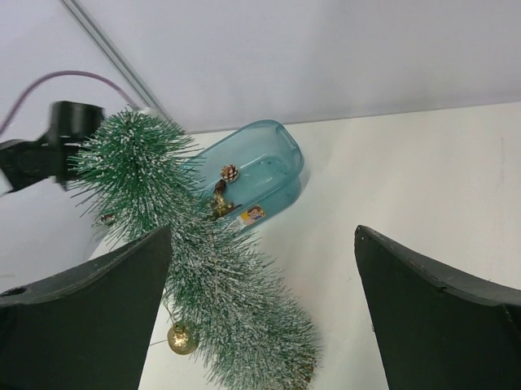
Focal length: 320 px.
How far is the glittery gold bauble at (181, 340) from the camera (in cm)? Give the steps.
Actual size ≈ 3.7 cm
Endpoints: (171, 326), (190, 353)
Size in pixels = √((190 − 171)² + (353 − 326)²) = 33 px
Distance from the camera = focal length × actual size ÷ size in pixels = 320 × 3.7 ÷ 33 = 35.9 cm
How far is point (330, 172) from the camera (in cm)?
65.2
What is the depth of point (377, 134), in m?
0.661
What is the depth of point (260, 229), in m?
0.641
